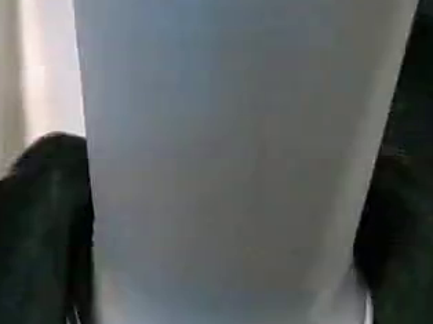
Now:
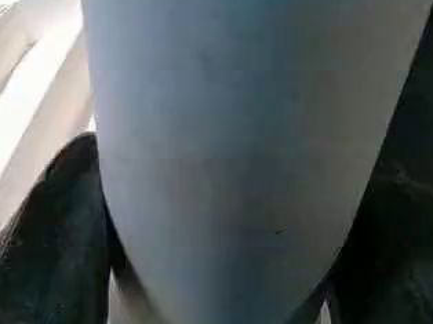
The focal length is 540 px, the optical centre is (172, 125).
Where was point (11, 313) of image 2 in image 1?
on the gripper
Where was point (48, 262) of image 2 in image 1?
on the gripper
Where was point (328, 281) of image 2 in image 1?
on the gripper
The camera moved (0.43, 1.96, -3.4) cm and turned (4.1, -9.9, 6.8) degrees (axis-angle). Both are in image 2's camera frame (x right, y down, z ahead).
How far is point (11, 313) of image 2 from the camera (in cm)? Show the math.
Same point in image 1: it moves with the camera, so can't triangulate
Depth ≈ 6.1 cm
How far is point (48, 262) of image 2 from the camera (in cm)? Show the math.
Same point in image 1: it moves with the camera, so can't triangulate
Depth ≈ 6.8 cm
